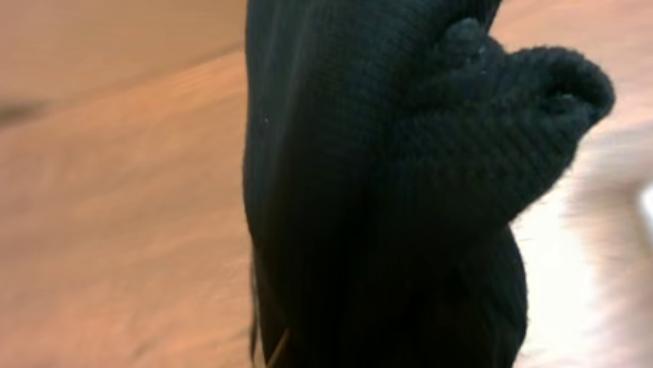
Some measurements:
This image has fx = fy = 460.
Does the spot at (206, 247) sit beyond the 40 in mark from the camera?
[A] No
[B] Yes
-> [A] No
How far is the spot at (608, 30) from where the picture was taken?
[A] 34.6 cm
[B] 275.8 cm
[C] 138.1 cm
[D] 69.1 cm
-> [A] 34.6 cm
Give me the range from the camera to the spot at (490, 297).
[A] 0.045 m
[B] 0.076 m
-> [B] 0.076 m
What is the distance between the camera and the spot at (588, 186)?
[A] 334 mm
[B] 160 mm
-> [A] 334 mm
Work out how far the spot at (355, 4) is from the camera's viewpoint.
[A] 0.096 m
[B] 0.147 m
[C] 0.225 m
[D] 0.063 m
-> [D] 0.063 m
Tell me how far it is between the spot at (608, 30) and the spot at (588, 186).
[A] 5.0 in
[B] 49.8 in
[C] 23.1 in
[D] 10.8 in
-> [A] 5.0 in
